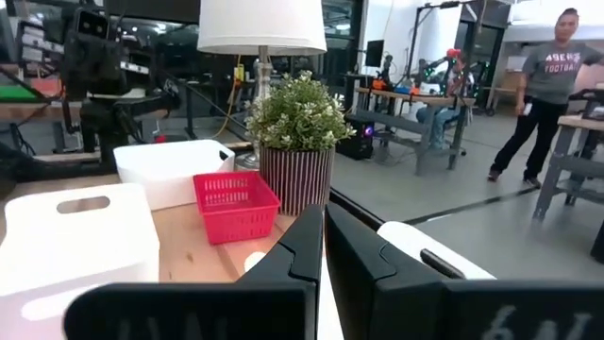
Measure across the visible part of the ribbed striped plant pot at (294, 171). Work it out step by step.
True size ~ 10.8 cm
Edges: (265, 181), (329, 182)
Size in pixels = sqrt((329 - 265)**2 + (182 - 181)**2) = 64 px
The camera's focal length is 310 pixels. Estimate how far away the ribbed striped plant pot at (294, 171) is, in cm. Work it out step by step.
Distance from the camera = focal length * true size / size in pixels = 310 * 10.8 / 64 = 52.3 cm
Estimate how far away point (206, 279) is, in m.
0.36
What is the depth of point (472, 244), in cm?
207.4
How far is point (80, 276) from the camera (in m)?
0.24
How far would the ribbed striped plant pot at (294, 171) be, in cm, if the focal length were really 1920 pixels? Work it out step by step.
Distance from the camera = focal length * true size / size in pixels = 1920 * 10.8 / 64 = 324.0 cm
